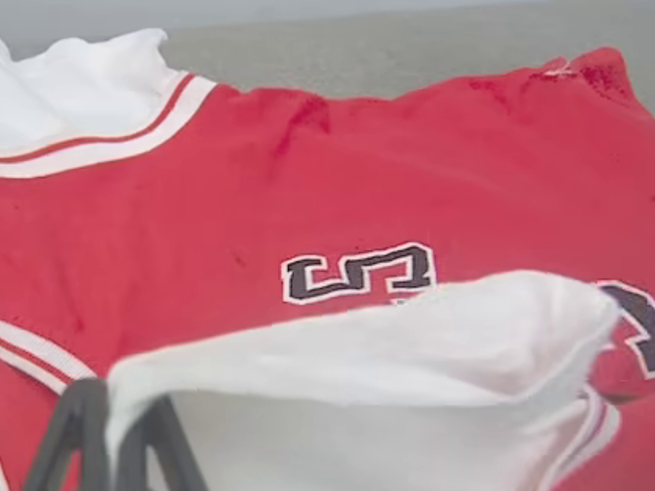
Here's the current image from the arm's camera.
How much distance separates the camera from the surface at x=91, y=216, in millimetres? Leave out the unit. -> 289
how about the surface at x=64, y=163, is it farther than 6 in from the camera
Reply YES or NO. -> YES
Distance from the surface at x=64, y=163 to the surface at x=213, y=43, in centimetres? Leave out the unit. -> 16.3
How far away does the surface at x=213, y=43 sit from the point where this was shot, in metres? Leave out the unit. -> 0.442
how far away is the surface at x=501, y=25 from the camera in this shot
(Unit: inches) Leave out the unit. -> 21.9
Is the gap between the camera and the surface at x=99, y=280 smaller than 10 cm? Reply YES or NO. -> NO
